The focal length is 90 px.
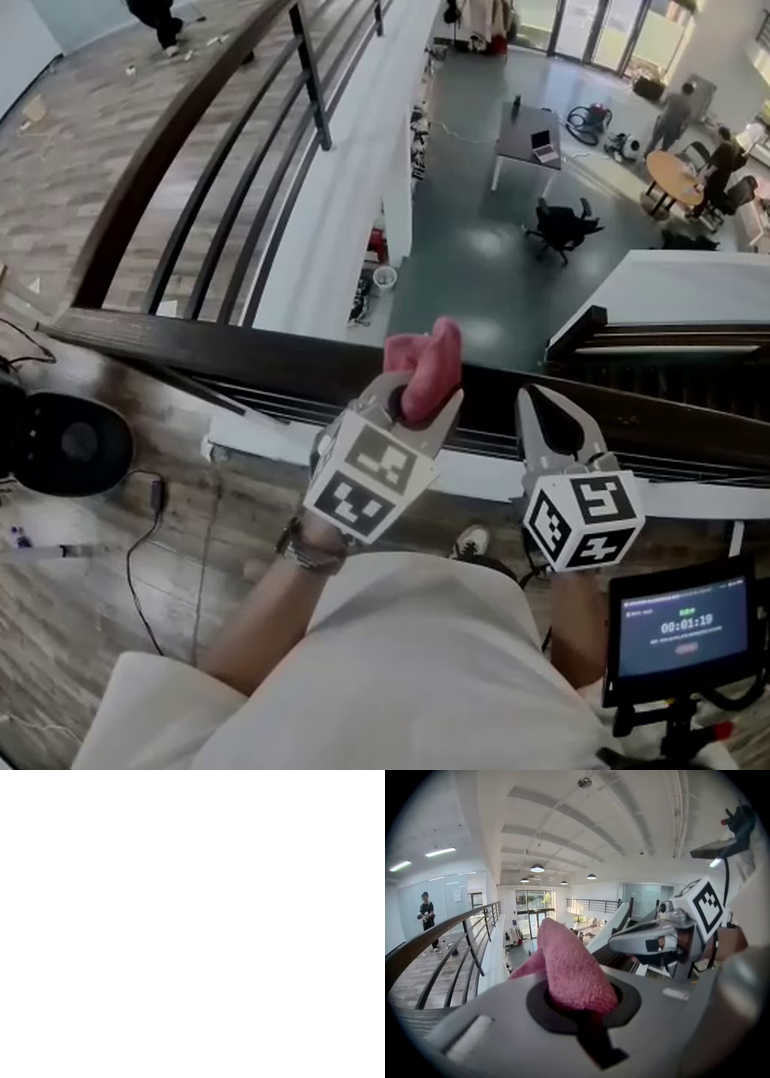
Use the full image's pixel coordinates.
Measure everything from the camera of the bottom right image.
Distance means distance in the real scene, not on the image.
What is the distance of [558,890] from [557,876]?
1.352m

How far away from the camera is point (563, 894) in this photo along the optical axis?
8.329 meters

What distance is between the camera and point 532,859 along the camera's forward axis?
4.298 m

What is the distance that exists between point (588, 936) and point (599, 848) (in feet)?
21.057

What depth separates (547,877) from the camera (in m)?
5.643

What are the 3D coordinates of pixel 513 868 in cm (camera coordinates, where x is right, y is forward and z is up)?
(-432.1, 488.0, 343.9)

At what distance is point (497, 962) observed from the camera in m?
1.159

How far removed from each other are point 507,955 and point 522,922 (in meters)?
3.610

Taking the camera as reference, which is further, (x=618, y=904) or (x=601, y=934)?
(x=618, y=904)

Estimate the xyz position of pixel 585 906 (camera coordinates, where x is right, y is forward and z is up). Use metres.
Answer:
(0.601, 7.142, 1.038)

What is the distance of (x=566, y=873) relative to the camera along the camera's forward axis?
6882 millimetres

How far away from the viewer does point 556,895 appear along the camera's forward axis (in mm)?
7925

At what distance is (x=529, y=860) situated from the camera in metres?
4.351

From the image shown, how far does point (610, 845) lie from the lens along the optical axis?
3.087m

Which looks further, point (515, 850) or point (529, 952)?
point (529, 952)

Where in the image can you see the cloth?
(569,968)

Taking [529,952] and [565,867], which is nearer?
[529,952]

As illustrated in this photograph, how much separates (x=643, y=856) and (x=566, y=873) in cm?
562.8
